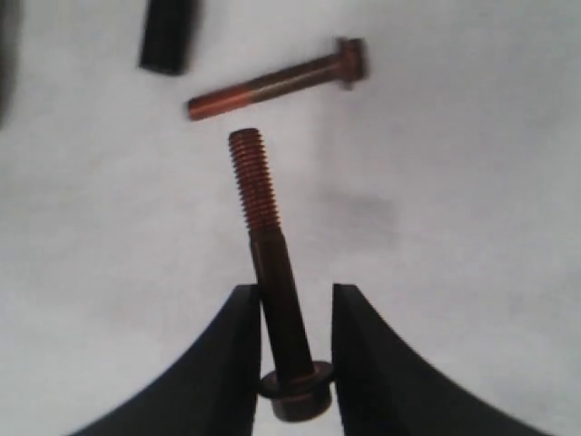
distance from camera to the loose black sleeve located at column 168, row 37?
about 6.6 inches
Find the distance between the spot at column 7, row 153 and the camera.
about 7.6 inches
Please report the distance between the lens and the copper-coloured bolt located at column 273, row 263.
about 4.3 inches
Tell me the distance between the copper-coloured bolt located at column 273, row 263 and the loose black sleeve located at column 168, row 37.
about 4.1 inches
